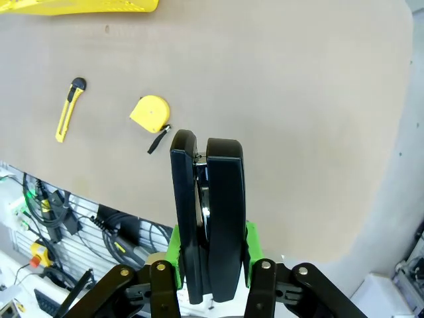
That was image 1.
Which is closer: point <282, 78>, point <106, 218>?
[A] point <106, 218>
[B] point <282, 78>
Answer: B
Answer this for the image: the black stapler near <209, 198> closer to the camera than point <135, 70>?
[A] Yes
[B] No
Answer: A
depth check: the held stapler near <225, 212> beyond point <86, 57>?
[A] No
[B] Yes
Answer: A
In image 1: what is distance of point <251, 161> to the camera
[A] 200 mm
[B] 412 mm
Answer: B
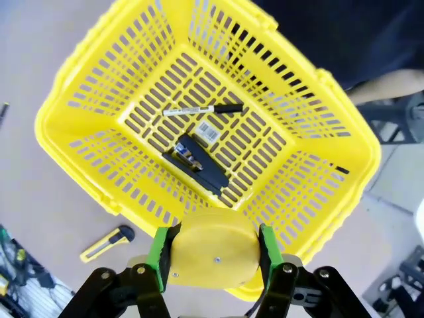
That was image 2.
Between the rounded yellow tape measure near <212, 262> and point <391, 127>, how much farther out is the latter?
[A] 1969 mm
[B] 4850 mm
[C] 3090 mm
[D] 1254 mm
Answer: D
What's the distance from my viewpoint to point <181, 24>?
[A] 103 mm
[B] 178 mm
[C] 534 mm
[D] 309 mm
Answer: D
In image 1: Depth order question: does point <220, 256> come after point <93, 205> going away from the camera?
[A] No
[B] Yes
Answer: A
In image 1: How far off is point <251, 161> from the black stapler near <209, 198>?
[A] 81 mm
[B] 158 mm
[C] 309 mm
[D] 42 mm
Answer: C
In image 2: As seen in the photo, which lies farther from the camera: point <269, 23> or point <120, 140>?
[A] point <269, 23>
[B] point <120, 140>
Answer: B
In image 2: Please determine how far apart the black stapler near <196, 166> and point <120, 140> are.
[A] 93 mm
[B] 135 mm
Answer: B
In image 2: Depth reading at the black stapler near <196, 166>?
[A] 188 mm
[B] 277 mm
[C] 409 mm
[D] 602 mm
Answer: C
